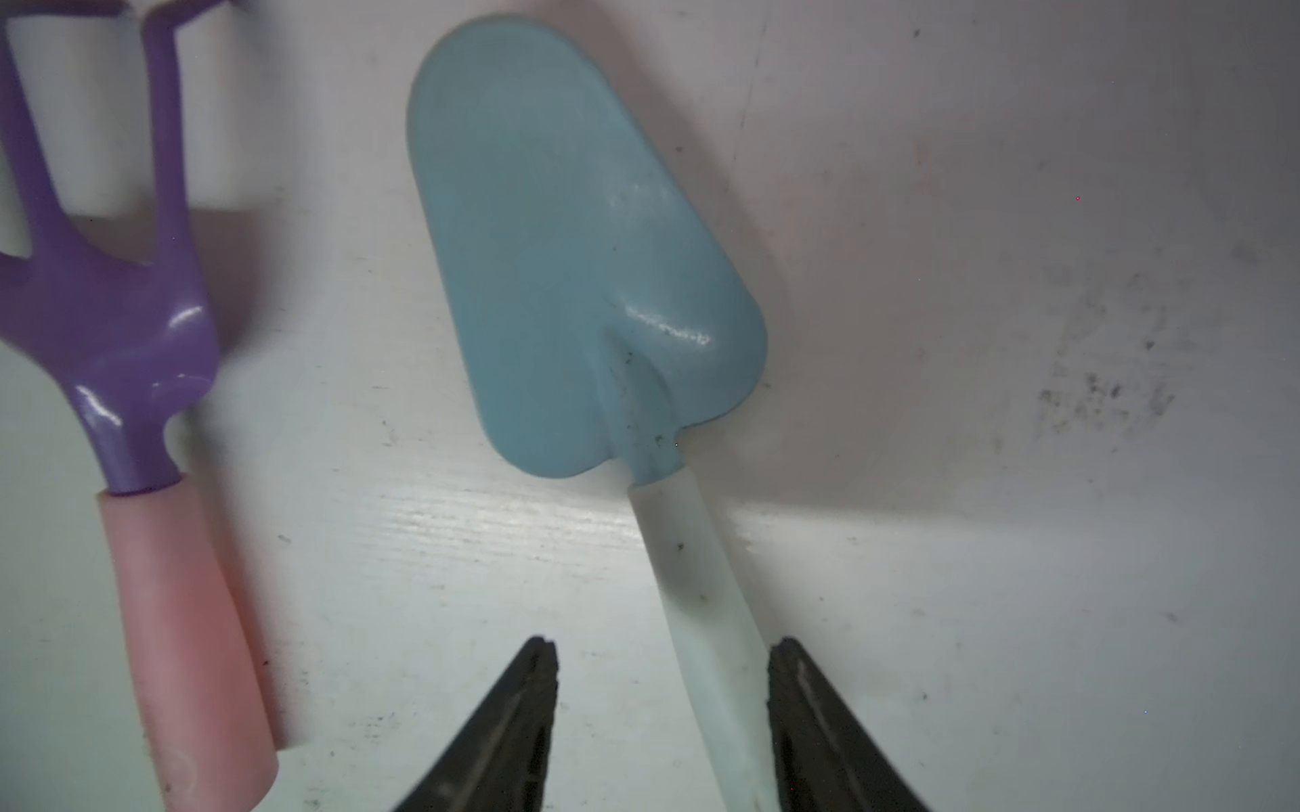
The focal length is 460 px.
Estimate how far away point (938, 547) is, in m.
0.130
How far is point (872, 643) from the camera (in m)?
0.138
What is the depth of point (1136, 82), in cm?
10.2
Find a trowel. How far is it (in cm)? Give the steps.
Pixel: (611, 331)
Endpoints: (533, 474), (764, 325)
Size in the image = √((764 − 533)² + (474 − 325)²) = 275 px
True size ≈ 6.7 cm
Depth = focal length × true size / size in the image = 460 × 6.7 / 275 = 11.2 cm
